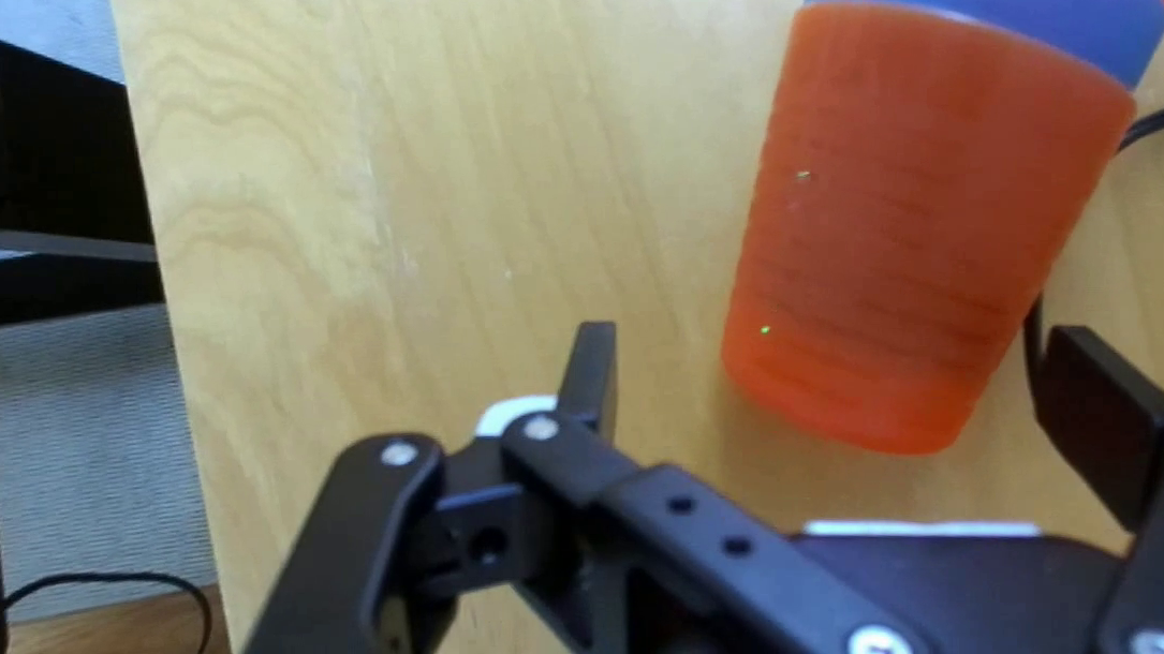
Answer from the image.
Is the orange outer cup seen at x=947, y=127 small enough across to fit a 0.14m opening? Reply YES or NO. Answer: YES
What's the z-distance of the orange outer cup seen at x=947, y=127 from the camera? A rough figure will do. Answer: It's about 0.14m away.
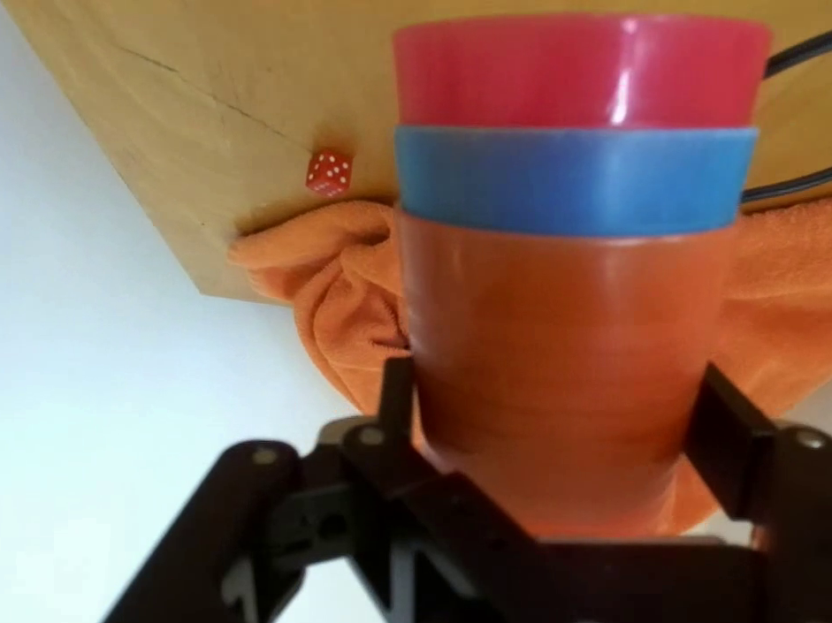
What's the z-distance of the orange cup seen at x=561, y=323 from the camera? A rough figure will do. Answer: It's about 0.12m away.
